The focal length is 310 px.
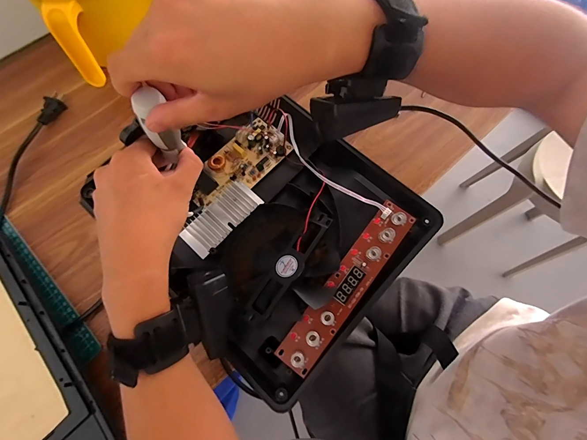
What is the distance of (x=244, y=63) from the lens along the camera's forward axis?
0.18 meters

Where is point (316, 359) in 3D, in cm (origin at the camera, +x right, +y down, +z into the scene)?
(2.4, 14.6, 32.3)

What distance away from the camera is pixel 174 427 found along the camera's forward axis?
215 mm

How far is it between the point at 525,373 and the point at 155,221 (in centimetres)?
33.0

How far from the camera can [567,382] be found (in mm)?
234

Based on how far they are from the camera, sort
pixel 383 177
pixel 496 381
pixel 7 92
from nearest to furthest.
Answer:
pixel 496 381, pixel 383 177, pixel 7 92

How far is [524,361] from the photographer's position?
0.875ft

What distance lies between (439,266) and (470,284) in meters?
0.12

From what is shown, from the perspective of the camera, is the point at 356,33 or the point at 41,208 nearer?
the point at 356,33

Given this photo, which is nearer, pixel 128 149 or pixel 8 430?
pixel 128 149

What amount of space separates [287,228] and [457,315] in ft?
0.99

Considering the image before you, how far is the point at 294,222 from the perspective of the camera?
1.299 ft

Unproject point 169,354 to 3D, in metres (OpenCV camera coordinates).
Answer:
(-0.087, 0.095, 0.218)

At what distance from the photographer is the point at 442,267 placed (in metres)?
1.18

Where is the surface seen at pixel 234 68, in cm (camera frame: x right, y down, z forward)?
(-3.4, -8.6, 17.7)

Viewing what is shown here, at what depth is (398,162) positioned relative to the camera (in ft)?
1.43

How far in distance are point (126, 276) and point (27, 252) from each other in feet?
0.94

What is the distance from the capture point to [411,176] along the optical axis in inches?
16.83

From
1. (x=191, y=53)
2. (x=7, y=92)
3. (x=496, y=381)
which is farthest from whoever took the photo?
(x=7, y=92)

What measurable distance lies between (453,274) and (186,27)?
1232 millimetres

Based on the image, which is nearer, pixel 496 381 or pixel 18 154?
pixel 496 381

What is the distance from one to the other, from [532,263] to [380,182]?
1020 millimetres

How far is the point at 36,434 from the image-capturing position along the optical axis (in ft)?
0.97
